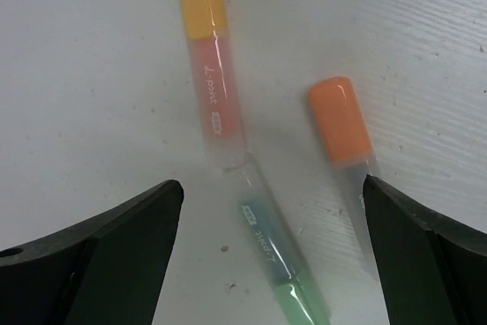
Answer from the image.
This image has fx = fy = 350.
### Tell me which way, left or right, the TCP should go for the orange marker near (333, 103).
Right

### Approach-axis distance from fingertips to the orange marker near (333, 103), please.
About 4.9 cm

